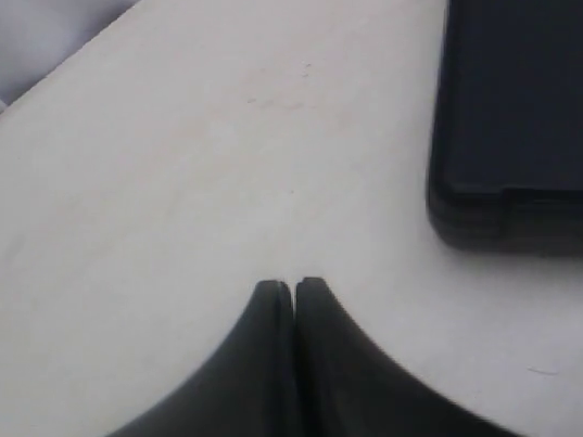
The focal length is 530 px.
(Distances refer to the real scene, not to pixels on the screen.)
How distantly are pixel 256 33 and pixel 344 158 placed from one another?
0.123 metres

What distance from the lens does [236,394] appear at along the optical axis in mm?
72

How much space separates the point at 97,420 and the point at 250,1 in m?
0.277

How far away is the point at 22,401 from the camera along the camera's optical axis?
0.294m

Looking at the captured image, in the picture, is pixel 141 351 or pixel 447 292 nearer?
pixel 447 292

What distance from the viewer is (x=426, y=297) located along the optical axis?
243 mm

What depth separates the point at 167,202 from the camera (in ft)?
1.042

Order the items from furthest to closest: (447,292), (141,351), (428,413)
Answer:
(141,351) → (447,292) → (428,413)

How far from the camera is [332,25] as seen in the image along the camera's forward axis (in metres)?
0.332

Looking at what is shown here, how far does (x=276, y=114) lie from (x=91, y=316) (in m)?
0.156

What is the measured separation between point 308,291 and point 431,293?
0.488 ft

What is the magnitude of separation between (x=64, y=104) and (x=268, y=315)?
347 millimetres

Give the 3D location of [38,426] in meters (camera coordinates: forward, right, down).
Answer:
(0.284, -0.132, 0.108)

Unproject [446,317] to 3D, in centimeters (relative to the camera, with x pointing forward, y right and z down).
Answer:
(23.7, 6.8, 4.3)

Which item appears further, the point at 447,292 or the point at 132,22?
the point at 132,22

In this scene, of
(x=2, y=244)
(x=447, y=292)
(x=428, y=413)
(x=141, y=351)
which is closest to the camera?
(x=428, y=413)

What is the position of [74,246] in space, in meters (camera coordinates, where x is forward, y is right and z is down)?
(0.328, -0.132, 0.017)

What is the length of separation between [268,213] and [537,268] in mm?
134

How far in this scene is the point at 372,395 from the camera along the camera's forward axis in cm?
7.0

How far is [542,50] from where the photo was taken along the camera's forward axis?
0.674 feet

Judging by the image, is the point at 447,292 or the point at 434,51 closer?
the point at 447,292

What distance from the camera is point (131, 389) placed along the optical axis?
0.901 feet

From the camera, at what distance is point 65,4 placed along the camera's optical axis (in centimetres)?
38.1
